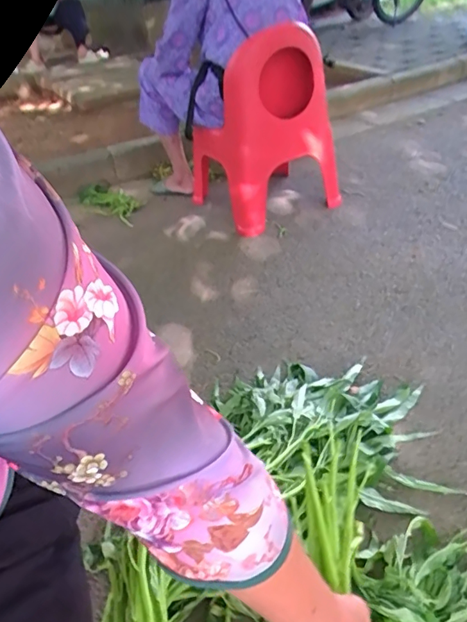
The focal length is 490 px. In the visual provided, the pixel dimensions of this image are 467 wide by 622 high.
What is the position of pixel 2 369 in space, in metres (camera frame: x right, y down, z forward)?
(-0.093, 0.023, 0.198)

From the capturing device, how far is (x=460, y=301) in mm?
1131

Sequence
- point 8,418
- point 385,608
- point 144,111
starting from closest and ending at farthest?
point 8,418 < point 385,608 < point 144,111

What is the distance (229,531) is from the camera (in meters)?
0.301

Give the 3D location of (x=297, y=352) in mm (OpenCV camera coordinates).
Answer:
(136, 88, 1052)

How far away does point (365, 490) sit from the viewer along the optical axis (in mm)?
767

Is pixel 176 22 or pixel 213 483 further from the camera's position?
pixel 176 22

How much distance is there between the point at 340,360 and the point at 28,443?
0.876 m

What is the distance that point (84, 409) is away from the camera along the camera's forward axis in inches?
8.69

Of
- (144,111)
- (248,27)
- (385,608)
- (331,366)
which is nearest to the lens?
(385,608)

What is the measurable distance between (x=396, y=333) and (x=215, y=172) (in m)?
1.163

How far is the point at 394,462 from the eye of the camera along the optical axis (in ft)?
2.688

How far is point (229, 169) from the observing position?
1448 millimetres

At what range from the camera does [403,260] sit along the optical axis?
133.0 centimetres

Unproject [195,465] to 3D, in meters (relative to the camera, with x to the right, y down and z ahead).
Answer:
(-0.021, 0.087, 0.277)

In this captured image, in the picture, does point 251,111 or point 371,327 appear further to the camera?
point 251,111

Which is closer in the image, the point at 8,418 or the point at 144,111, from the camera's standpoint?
the point at 8,418

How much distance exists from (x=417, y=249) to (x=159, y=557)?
1.219 metres

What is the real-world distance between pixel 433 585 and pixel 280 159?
1105mm

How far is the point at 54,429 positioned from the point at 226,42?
133.4 cm

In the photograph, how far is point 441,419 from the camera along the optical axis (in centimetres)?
88.1

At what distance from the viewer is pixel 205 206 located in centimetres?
171.4

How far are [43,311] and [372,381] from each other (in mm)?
839
